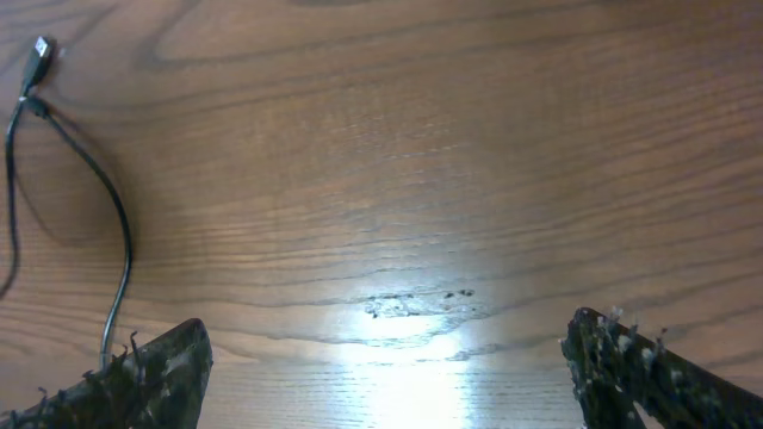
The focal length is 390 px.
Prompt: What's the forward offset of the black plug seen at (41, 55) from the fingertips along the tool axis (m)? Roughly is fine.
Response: 0.26

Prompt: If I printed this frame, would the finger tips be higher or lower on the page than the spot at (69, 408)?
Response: higher

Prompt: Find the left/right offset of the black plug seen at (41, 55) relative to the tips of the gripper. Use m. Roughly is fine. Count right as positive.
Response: -0.28

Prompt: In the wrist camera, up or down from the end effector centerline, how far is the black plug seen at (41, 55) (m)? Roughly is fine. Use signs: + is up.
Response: 0.06

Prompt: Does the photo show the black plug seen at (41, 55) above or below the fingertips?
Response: above

